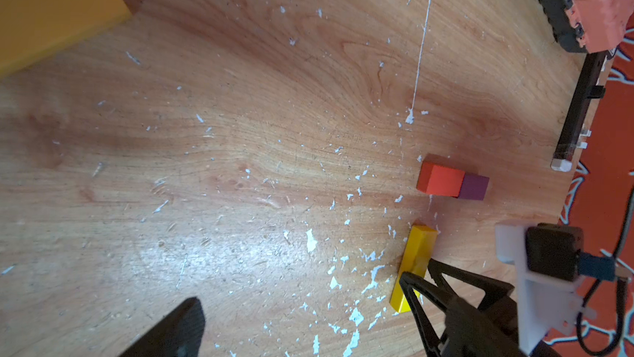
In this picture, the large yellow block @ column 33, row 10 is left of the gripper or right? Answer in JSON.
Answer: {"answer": "left"}
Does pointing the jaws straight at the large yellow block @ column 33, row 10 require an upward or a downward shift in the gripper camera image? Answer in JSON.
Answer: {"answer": "up"}
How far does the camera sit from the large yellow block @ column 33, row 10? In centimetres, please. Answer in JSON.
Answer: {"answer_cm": 9.5}
